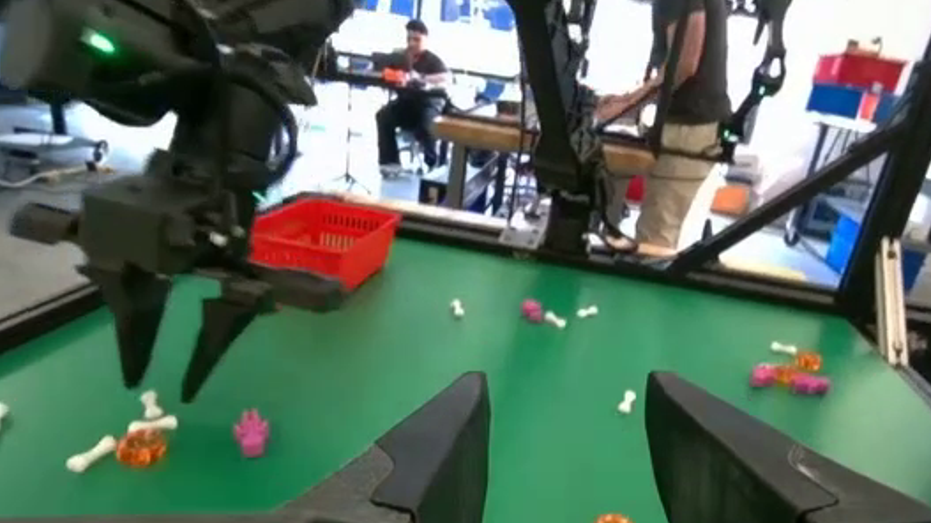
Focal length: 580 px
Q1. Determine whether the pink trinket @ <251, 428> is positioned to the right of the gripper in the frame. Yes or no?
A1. No

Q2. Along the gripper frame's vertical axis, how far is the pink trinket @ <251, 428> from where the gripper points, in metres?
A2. down 0.131

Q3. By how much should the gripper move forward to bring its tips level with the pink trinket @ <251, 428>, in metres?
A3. 0.194

